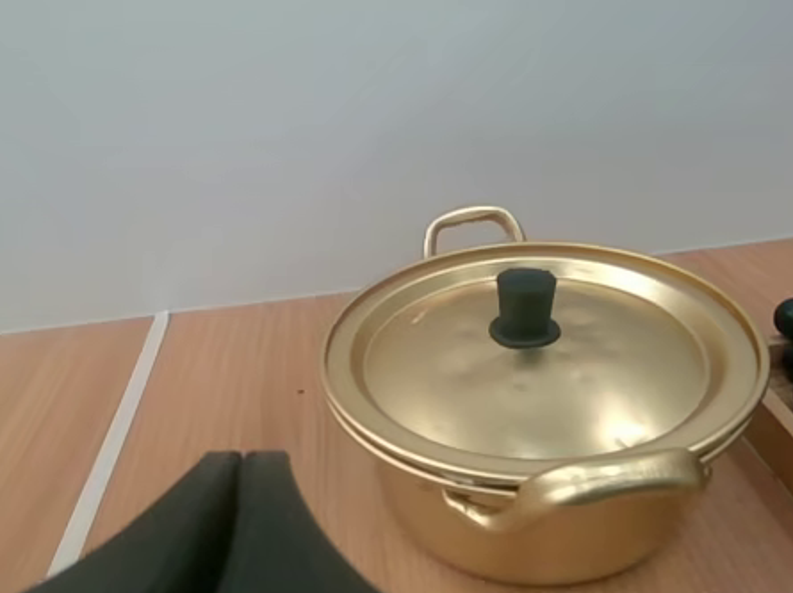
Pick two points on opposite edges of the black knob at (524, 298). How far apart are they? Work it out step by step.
True size ≈ 3.2 cm
Endpoints: (524, 268), (524, 348)
Size in pixels = 348 - 268 = 80 px
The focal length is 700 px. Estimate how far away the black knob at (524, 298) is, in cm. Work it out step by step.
Depth = focal length * true size / size in pixels = 700 * 3.2 / 80 = 28.0 cm
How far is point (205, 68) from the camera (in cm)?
42.7
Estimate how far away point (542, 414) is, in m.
0.24
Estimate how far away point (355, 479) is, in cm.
33.4
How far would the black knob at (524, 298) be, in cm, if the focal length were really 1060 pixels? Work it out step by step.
Depth = focal length * true size / size in pixels = 1060 * 3.2 / 80 = 42.4 cm
